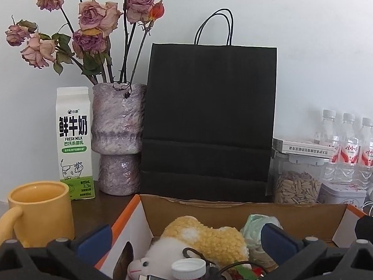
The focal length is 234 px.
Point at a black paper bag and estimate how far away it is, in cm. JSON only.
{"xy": [210, 122], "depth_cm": 43.8}
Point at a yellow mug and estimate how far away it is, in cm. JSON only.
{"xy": [38, 213], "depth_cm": 24.4}
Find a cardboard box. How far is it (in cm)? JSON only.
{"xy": [237, 213], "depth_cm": 30.6}
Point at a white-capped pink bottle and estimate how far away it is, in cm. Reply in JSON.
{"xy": [188, 268], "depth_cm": 18.2}
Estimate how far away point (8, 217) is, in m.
0.213
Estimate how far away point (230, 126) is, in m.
0.432
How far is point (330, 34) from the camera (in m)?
0.449
